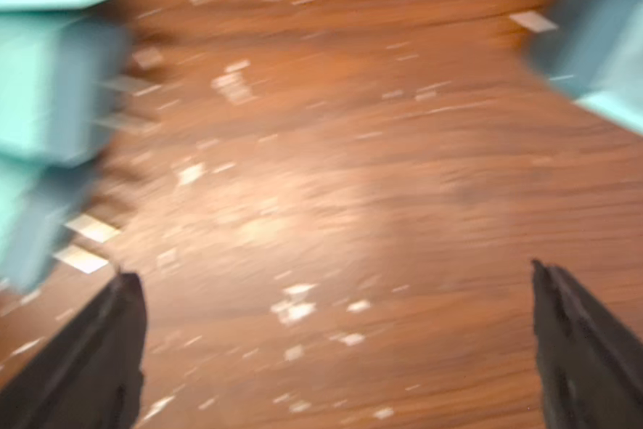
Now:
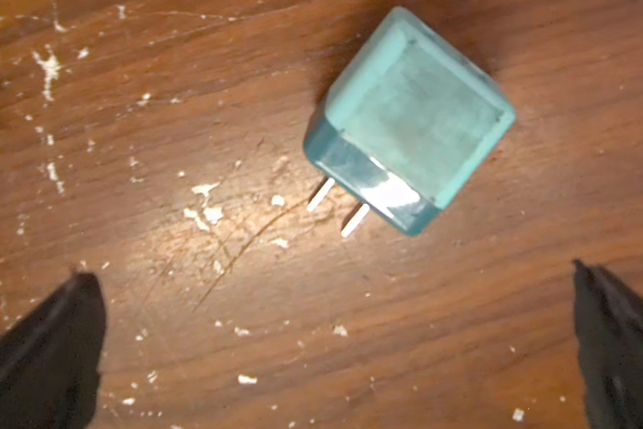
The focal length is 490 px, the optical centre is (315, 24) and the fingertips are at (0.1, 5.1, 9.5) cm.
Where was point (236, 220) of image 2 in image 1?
[316, 319]
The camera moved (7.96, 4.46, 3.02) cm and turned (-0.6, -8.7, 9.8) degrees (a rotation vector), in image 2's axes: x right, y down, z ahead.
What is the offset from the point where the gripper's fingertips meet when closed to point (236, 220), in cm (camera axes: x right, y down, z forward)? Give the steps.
In image 1: (316, 319)
Lens distortion: small
Corrected for the turn = (316, 319) rotated by (0.6, 8.7, -9.8) degrees = (441, 307)
Shift in x = 441 - 236 = 205 px
Pixels from centre = 441 - 315 = 126 px
Depth = (focal length × move right - pixels from centre × move ahead) / shift = (490 × 7.96 - 126 × 3.02) / 205 = (3900.4 - 380.52) / 205 = 3519.88 / 205 = 17.2 cm
Right of the camera ≈ -2.8 cm
Down from the camera ≈ 6.4 cm
From the fingertips = (right, down, depth) - fingertips = (-2.8, 6.4, 17.2) - (0.1, 5.1, 9.5) = (-2.9, 1.3, 7.7) cm
Between the fingers? no
